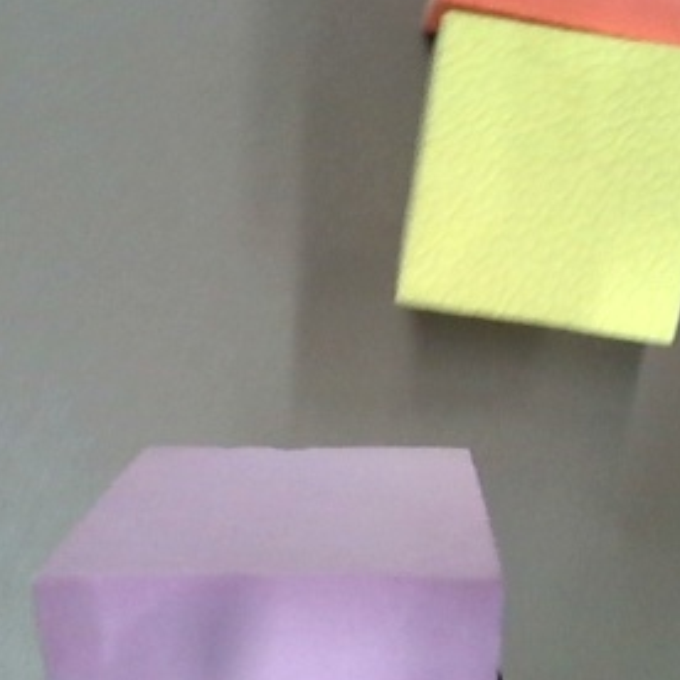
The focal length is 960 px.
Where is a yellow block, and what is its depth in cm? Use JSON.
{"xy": [567, 149], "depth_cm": 19.5}
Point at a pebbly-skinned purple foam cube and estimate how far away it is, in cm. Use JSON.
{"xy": [272, 622], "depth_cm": 12.5}
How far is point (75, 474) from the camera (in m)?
0.272
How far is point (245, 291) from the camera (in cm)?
26.2
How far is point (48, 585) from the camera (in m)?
0.125
